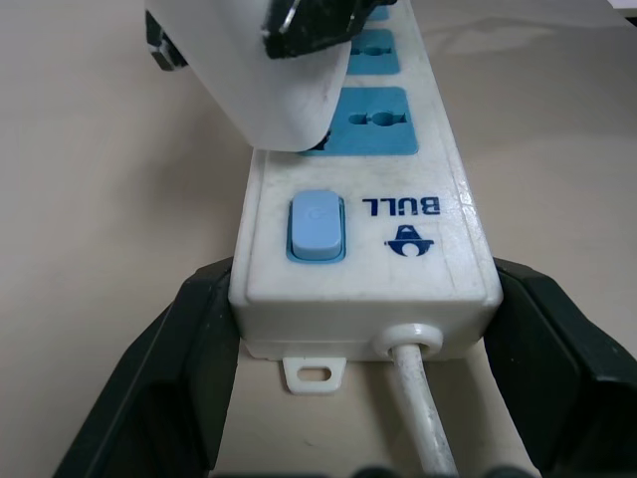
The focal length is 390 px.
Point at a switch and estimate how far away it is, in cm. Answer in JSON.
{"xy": [317, 225], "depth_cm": 8.6}
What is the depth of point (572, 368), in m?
0.062
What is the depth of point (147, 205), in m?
0.143
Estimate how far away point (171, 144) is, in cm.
16.2
